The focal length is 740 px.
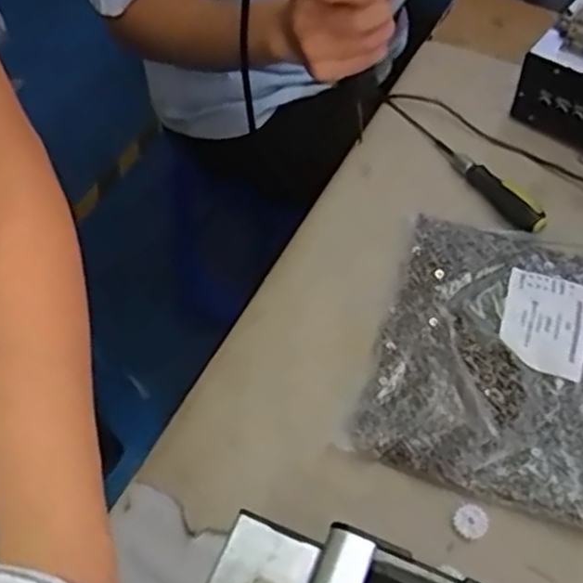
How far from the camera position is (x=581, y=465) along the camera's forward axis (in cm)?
47.9

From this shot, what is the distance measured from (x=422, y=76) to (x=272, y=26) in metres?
0.18

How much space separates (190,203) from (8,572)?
77.9 cm

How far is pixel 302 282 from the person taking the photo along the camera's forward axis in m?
0.58

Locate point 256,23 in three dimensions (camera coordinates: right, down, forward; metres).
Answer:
(-0.030, -0.230, 0.622)

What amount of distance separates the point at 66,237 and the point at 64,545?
0.15 metres

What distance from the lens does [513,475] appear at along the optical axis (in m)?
0.49

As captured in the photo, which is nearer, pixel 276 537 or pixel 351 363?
pixel 276 537

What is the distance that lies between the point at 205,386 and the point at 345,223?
17.6 cm

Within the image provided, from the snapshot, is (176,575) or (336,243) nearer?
(176,575)

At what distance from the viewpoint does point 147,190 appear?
1.13 m

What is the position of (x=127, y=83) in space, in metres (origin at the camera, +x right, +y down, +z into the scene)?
(-0.319, -0.407, 1.422)

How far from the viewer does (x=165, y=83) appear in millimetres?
905

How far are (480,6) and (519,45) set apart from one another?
0.07 metres

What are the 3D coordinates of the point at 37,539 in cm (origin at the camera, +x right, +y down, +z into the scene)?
(-11.5, 11.2, 34.5)

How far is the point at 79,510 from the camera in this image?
350mm

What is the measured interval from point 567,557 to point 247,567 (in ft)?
0.67

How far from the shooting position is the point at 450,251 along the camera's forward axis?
0.57 metres

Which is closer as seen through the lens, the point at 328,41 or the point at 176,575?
the point at 176,575

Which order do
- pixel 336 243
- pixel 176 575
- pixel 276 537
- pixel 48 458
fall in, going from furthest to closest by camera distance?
pixel 336 243, pixel 176 575, pixel 276 537, pixel 48 458

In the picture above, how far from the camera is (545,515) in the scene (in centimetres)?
47.9

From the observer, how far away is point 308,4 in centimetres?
52.1

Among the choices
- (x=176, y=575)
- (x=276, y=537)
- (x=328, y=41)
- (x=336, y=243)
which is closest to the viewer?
(x=276, y=537)
